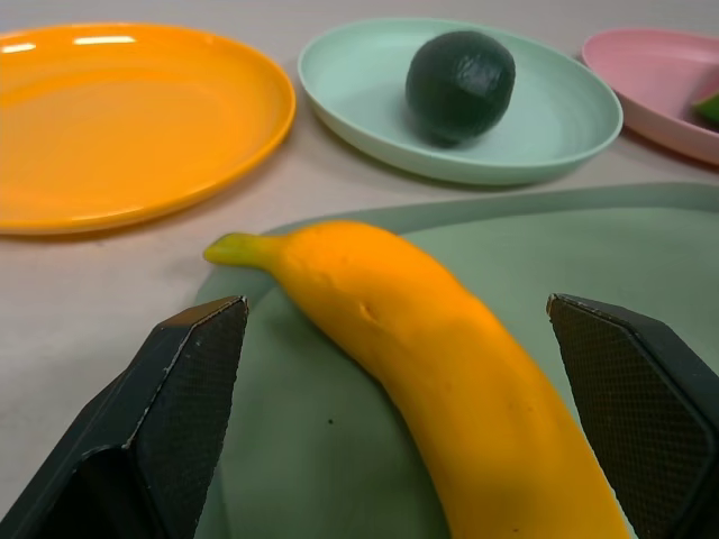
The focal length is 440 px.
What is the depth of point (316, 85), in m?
0.28
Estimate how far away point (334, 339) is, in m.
0.15
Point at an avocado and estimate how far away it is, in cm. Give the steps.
Pixel: (461, 78)
Opposite edges: (460, 32), (460, 142)
Size in the image = 142 - 32 = 110 px
Real size ≈ 5.6 cm
Depth = focal length × real size / size in the image = 440 × 5.6 / 110 = 22.4 cm
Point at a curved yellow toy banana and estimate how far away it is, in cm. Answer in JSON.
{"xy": [515, 471], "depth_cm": 10.3}
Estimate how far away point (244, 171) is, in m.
0.20
